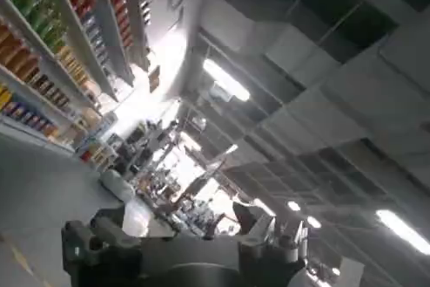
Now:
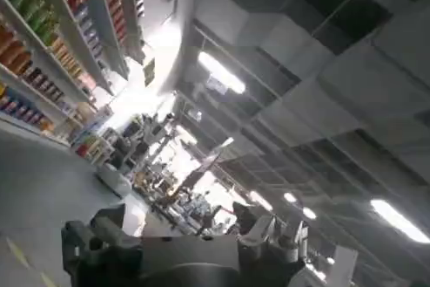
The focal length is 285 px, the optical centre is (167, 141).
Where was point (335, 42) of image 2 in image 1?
[341, 51]
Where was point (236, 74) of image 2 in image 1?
[241, 82]
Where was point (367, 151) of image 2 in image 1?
[373, 160]
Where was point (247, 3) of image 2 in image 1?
[252, 12]
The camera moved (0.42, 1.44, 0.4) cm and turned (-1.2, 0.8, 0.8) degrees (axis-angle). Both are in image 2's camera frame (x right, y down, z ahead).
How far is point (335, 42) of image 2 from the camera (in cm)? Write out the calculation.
Same point in image 1: (341, 51)
Lens distortion: small
With the camera's turn undone = (341, 51) rotated by (1.2, -0.8, -0.8) degrees = (335, 43)
Parallax in y = 43 - 42 = 1 px, too small to triangulate
Depth ≈ 355.9 cm
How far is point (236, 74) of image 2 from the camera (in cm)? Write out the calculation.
Same point in image 1: (241, 82)
Lens distortion: small
With the camera's turn undone = (241, 82) rotated by (1.2, -0.8, -0.8) degrees = (236, 75)
Parallax in y = 75 - 74 = 1 px, too small to triangulate
Depth ≈ 559.1 cm
